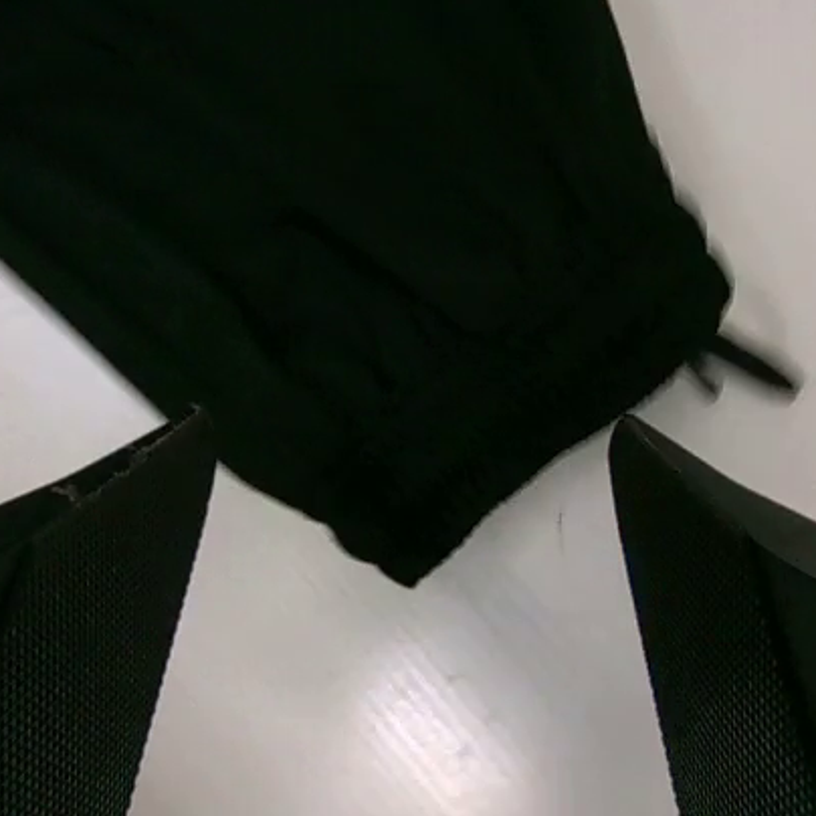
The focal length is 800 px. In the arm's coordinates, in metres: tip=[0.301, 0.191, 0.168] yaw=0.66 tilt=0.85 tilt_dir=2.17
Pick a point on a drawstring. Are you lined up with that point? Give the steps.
Drawstring: pixel (744, 366)
Where the gripper would land if lowered straight down: (404, 373)
Error right in the image ≈ 0.127 m
Error up in the image ≈ 0.002 m
Image right, in the arm's axes = (cos(yaw), sin(yaw)) = (cos(0.66), sin(0.66)) = (0.790, 0.613)
Image up, in the arm's axes = (-sin(yaw), cos(yaw)) = (-0.613, 0.790)
Move = error right · image right + error up · image up = 0.127 · (0.790, 0.613) + 0.002 · (-0.613, 0.790) = (0.099, 0.079) m
Goal = tip + move = (0.301, 0.191) + (0.099, 0.079) = (0.400, 0.270) m
Distance to move = √(0.099² + 0.079²) = 0.127 m
Lined up (within 0.02 m)? 0.127 ≥ 0.02, so no
